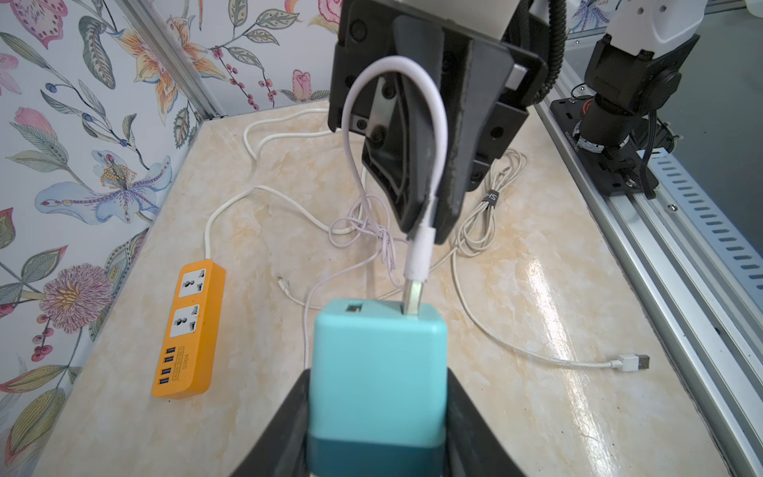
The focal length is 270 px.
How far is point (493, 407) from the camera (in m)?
0.270
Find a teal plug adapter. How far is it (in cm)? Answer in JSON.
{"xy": [380, 351], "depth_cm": 7.2}
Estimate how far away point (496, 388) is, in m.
0.278
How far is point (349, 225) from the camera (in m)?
0.414
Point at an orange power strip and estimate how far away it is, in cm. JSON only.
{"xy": [186, 356], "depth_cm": 31.5}
